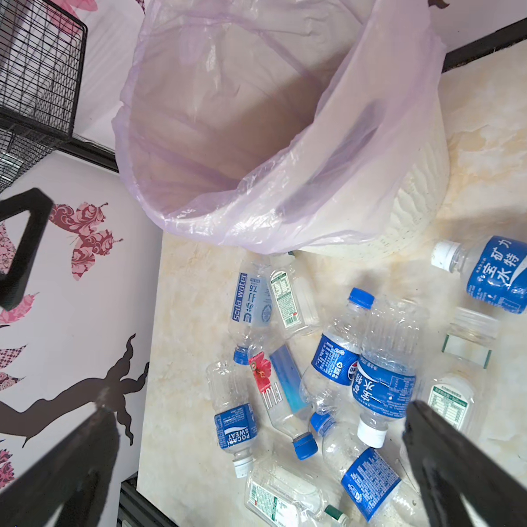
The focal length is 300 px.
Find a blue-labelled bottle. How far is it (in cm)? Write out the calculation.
Location: (229, 396)
Edge pixels: (215, 422), (253, 414)
Span in pixels = √((253 - 215)² + (422 - 414)²) = 39 px
Real span ≈ 6.2 cm
Distance = focal length × real span / span in pixels = 300 × 6.2 / 39 = 47.7 cm
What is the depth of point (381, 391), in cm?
32.6
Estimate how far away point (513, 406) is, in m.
0.30
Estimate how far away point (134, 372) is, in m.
0.77
